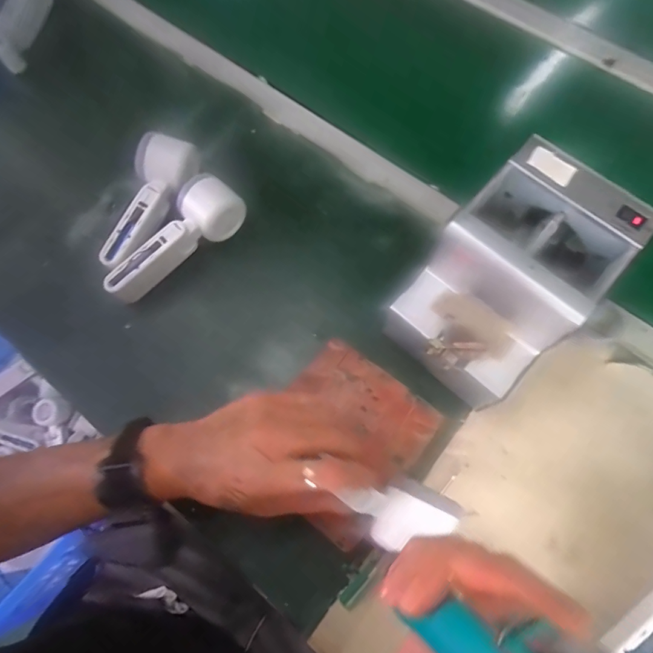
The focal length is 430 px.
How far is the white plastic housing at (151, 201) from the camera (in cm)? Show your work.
Opposite edges: (161, 132), (112, 268)
Physical size ≈ 15.4 cm
Size in pixels = √((161 − 112)² + (268 − 132)²) = 145 px
Depth = focal length × physical size ÷ size in pixels = 430 × 15.4 ÷ 145 = 45.7 cm
